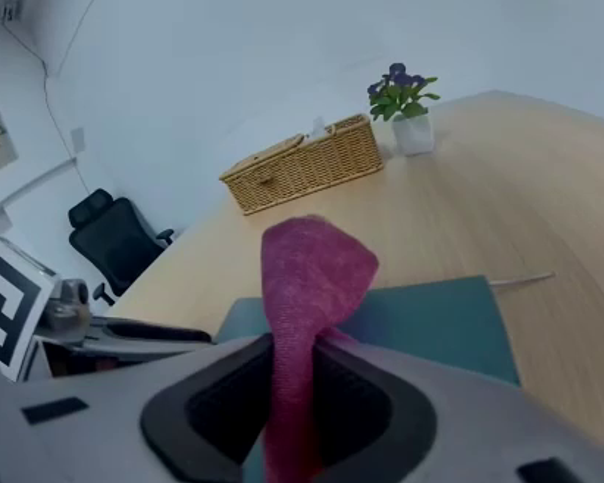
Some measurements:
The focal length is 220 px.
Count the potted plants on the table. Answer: One
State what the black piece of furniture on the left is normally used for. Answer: Sitting on
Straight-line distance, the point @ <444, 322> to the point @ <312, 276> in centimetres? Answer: 9.0 cm
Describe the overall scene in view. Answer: A gripper holds a piece of pinkish-red fabric above a light wooden table with a flat teal item on it. Farther back on the table are a wicker basket and a potted plant with purple flowers. A black office chair stands near a white wall on the left.
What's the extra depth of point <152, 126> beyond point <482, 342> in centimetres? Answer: 90.8 cm
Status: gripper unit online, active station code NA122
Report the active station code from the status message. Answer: The active station code is NA122.
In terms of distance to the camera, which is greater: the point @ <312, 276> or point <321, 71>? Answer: point <321, 71>
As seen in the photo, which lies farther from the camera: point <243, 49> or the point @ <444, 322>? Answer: point <243, 49>
